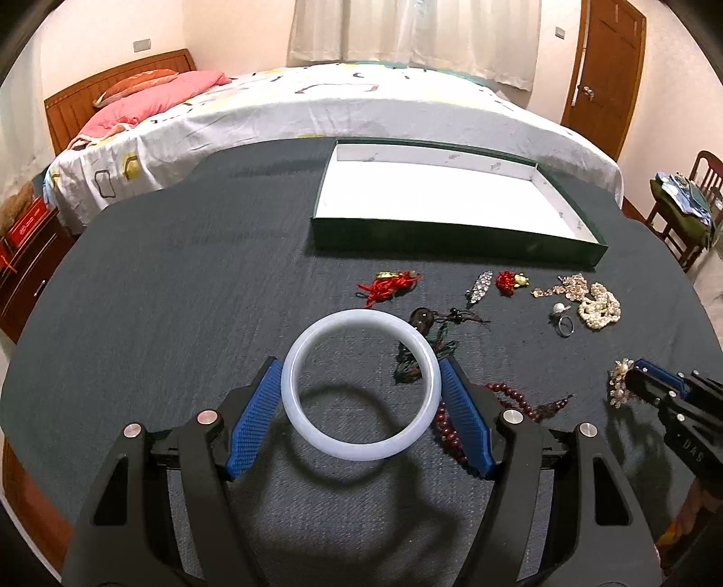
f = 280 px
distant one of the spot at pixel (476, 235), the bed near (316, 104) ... The bed near (316, 104).
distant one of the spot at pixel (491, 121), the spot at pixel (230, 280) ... The spot at pixel (491, 121).
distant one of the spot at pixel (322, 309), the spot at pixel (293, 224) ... The spot at pixel (293, 224).
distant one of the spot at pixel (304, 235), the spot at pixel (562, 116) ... The spot at pixel (562, 116).
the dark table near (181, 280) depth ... 0.222 m.
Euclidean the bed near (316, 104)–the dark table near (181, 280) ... 0.469 m.
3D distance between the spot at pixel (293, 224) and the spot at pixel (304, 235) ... 0.025 m.
